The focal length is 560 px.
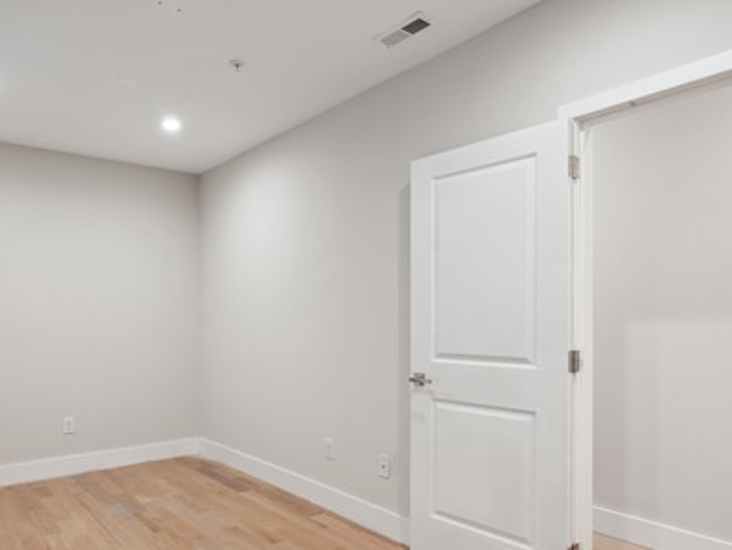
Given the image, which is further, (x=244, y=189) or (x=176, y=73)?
(x=244, y=189)

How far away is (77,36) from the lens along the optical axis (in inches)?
105

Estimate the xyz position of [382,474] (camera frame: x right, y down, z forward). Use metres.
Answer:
(0.09, 1.18, 3.22)

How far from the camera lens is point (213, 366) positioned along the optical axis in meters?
4.88

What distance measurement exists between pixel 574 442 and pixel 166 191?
4.05 meters

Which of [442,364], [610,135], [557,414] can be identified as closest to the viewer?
[557,414]

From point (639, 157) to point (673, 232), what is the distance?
0.48m

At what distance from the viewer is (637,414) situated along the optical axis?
3.35 meters

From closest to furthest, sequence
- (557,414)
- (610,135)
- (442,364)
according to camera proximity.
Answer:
1. (557,414)
2. (442,364)
3. (610,135)

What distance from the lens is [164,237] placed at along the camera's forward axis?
4.95 metres

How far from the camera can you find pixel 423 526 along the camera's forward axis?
2.80 metres

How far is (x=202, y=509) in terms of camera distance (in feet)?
11.3

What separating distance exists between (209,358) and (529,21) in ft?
12.0

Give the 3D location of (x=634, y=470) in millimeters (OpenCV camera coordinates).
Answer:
(1532, 1142, 3305)

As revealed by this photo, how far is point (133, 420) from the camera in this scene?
4589 millimetres

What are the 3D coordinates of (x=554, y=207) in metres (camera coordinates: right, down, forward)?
(0.77, -0.27, 2.44)

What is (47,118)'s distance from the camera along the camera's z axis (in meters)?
3.66

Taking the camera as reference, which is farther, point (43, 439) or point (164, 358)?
point (164, 358)

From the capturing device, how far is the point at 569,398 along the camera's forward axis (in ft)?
7.69

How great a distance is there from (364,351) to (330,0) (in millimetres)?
1898

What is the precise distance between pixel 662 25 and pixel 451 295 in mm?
1318

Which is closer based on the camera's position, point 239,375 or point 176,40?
point 176,40

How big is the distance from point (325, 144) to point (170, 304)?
2218 millimetres
